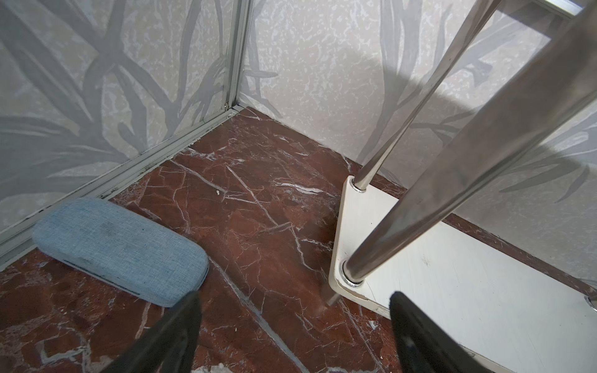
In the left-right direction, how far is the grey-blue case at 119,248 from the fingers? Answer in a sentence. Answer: To line the gripper up with the grey-blue case at 119,248, it needs to move 6.6 inches to the left.
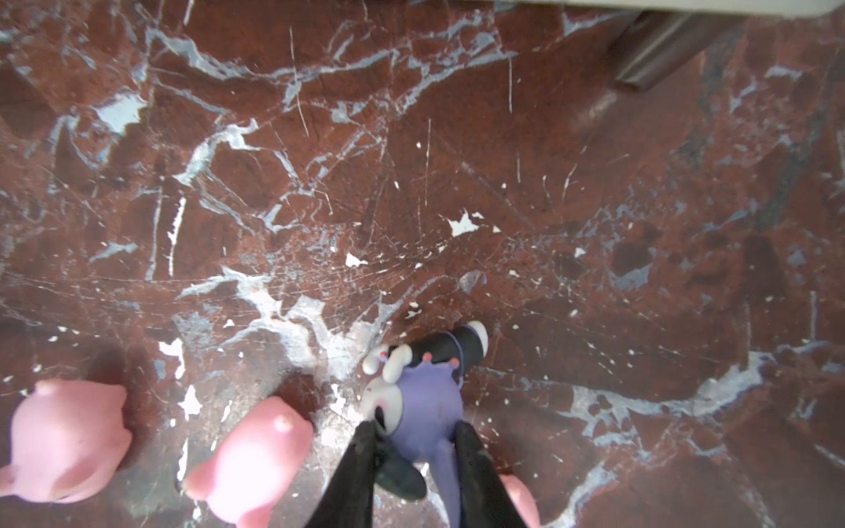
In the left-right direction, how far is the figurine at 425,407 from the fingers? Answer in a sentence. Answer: To line the gripper up with the figurine at 425,407, it needs to move 0.2 inches to the right.
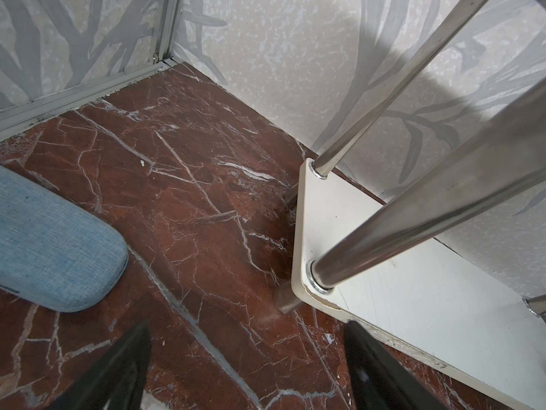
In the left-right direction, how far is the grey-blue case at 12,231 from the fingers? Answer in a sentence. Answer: To line the gripper up with the grey-blue case at 12,231, it needs to move 5.8 inches to the left.
